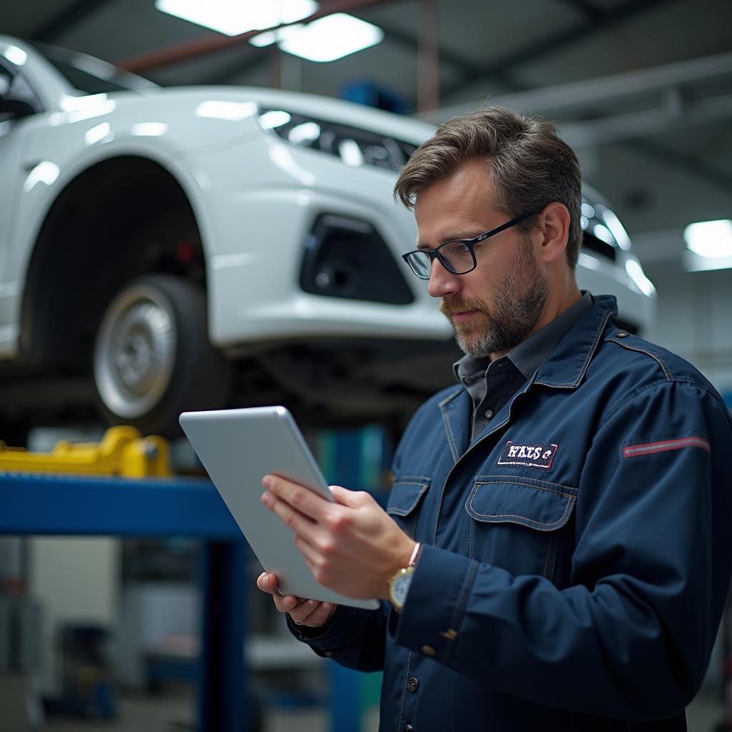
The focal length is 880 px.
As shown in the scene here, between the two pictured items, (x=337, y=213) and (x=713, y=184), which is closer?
(x=337, y=213)

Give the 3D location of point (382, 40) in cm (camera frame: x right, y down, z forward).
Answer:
(13, -259, 700)

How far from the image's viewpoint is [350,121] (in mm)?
2336

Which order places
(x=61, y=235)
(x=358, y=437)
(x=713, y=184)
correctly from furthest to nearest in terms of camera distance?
1. (x=713, y=184)
2. (x=358, y=437)
3. (x=61, y=235)

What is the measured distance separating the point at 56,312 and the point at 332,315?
100 centimetres

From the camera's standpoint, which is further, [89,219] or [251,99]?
[89,219]

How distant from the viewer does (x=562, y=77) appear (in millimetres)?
7586

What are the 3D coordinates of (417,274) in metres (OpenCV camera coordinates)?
(0.08, -0.15, 1.40)

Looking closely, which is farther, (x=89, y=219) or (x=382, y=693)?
(x=89, y=219)

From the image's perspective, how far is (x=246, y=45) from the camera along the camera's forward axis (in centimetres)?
609

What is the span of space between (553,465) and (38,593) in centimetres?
776

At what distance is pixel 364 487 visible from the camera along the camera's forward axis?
8.95 feet

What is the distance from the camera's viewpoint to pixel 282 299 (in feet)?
6.99

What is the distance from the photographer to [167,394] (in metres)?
2.25

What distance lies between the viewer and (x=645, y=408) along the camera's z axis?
958 mm

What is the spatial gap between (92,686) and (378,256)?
480cm

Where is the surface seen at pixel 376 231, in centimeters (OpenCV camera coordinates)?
(3, -34, 223)

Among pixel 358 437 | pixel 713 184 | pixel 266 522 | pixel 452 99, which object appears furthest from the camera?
pixel 713 184

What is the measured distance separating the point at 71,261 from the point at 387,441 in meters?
1.59

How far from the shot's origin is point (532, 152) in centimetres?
116

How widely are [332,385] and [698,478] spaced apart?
1.66 meters

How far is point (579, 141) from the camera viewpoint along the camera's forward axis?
6195 mm

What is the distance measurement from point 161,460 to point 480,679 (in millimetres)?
1380
